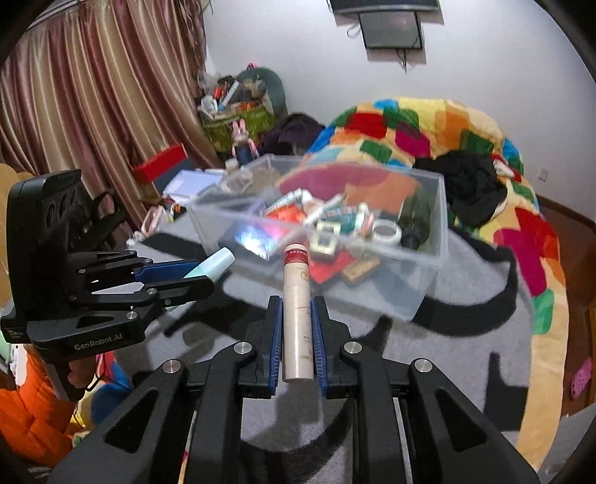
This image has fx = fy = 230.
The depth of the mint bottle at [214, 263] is 0.18 meters.
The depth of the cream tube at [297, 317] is 0.11 meters.
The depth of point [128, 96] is 1.13 meters.
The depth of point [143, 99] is 1.23 meters.
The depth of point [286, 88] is 1.60 meters.
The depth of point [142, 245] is 0.33 meters.
